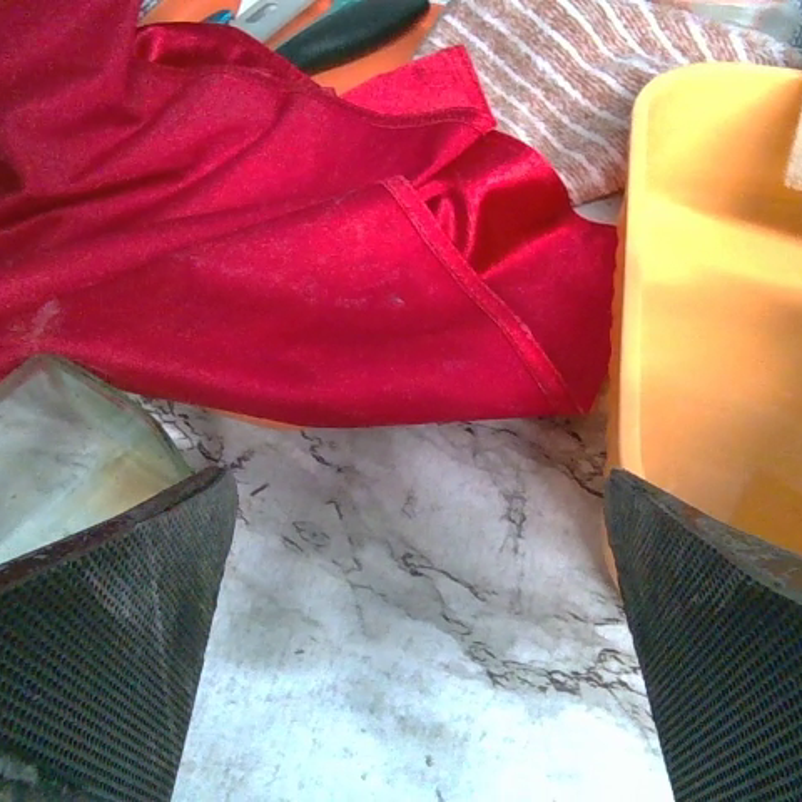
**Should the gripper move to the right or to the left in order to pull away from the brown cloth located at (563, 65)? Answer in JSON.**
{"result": "left"}

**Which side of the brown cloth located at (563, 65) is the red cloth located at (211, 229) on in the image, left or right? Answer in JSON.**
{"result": "left"}

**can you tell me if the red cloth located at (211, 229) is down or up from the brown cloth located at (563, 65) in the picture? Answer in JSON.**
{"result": "down"}

